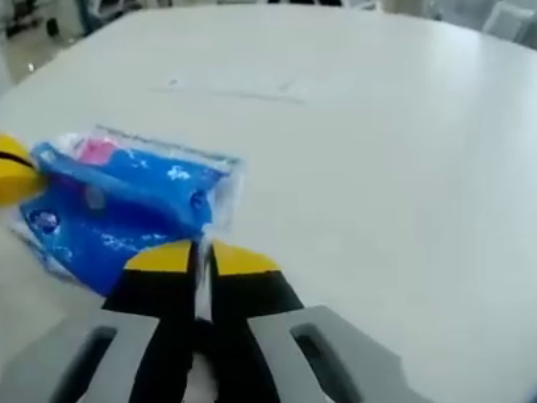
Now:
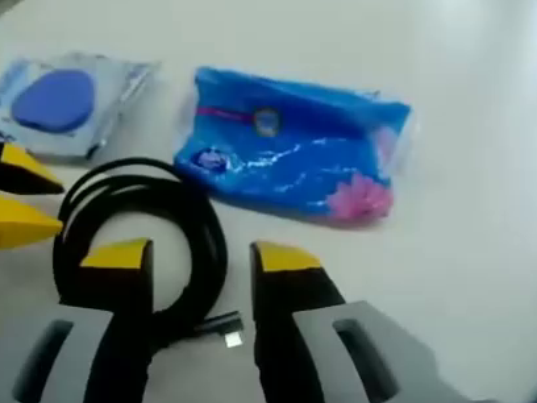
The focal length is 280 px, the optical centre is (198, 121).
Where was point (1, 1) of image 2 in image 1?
[16, 46]
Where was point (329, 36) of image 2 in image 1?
[340, 168]
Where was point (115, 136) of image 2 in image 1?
hidden
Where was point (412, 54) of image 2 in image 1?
[413, 182]
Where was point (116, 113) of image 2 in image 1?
hidden
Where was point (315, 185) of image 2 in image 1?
hidden
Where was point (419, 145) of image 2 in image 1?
[403, 280]
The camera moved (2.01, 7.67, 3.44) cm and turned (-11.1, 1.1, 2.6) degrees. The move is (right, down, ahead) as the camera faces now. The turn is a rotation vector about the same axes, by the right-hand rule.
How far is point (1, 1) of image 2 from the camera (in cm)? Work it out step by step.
In image 1: (16, 46)
Lens distortion: too large to triangulate
Estimated depth ≈ 376.4 cm
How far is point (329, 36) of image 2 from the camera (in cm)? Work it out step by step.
In image 1: (340, 168)
Lens distortion: too large to triangulate
Estimated depth ≈ 25.4 cm
